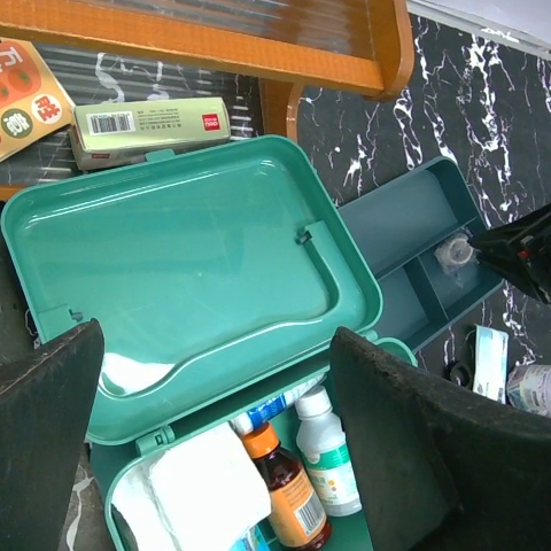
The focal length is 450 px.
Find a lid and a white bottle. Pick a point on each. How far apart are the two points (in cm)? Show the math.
Lid: at (218, 269), depth ≈ 30.4 cm
White bottle: at (320, 439), depth ≈ 35.9 cm
Difference across the image ≈ 15.8 cm
Depth difference = 35.9 - 30.4 = 5.5 cm
Distance = √(difference across the image² + depth difference²) = √(15.8² + 5.5²) = 16.7 cm
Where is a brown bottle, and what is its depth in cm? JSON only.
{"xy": [300, 522], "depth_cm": 33.8}
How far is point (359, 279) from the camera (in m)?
0.318
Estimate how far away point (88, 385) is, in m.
0.137
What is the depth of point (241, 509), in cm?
31.1
